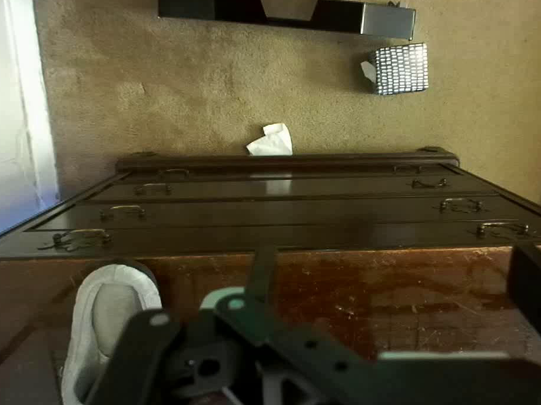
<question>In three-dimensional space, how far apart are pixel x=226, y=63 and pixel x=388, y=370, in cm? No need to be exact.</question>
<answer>112 centimeters</answer>
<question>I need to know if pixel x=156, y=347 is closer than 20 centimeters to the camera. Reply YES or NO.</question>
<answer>YES</answer>
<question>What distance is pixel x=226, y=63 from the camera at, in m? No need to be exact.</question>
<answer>1.13 meters</answer>
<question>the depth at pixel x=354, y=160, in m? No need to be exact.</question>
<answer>1.09 meters</answer>
